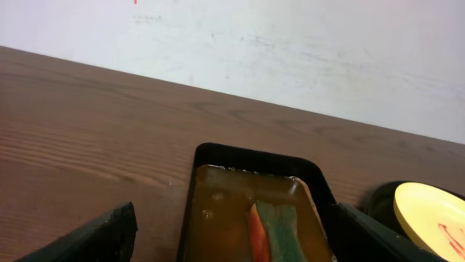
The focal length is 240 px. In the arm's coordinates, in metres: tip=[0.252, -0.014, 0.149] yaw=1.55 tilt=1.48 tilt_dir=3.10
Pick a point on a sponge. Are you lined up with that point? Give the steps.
Sponge: at (280, 233)
Spot straight below the gripper: below the image
Gap right in the image ~ 0.081 m
Gap up in the image ~ 0.092 m
Image right, in the arm's axes = (cos(yaw), sin(yaw)) = (cos(1.55), sin(1.55)) = (0.021, 1.000)
Image up, in the arm's axes = (-sin(yaw), cos(yaw)) = (-1.000, 0.021)
Move = gap right * image right + gap up * image up = 0.081 * (0.021, 1.000) + 0.092 * (-1.000, 0.021) = (-0.090, 0.083) m
Goal = tip + move = (0.252, -0.014) + (-0.090, 0.083) = (0.162, 0.069) m
Distance to move = sqrt((-0.090)**2 + 0.083**2) = 0.122 m
Lined up (within 0.02 m)? 0.122 >= 0.02, so no
